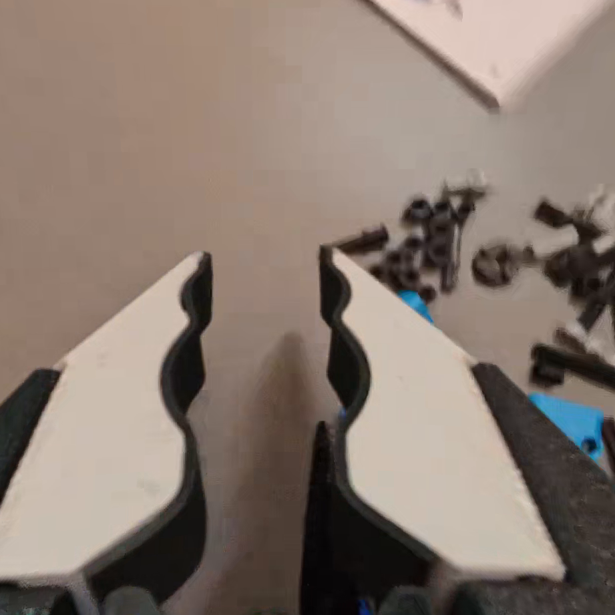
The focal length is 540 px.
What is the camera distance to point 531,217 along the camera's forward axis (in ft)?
0.653

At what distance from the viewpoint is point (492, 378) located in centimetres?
9.3

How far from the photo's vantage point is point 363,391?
92 mm

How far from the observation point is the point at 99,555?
0.205ft
